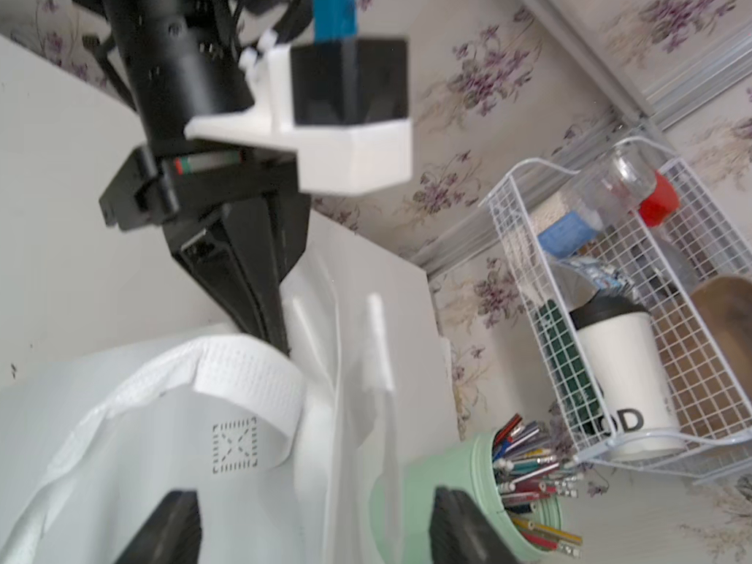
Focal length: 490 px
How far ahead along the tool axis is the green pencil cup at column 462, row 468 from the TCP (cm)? I'd say 25.7 cm.
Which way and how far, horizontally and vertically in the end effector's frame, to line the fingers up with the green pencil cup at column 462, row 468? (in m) Move 0.139 m to the right and 0.295 m down.
